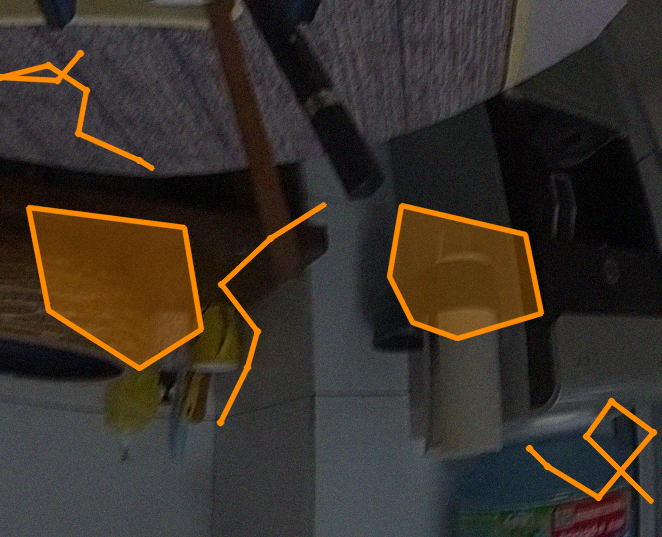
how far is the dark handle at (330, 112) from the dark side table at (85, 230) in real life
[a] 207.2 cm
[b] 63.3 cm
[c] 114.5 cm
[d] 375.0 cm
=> b
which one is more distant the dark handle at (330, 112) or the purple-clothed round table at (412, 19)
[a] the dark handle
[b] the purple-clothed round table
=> b
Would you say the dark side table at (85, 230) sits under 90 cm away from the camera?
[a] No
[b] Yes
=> b
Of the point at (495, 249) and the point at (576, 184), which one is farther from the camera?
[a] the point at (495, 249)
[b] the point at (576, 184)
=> b
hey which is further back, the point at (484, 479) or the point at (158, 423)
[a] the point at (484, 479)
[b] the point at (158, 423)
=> b
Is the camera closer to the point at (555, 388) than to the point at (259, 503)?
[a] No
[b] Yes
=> b
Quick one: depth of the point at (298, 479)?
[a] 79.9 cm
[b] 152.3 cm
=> a
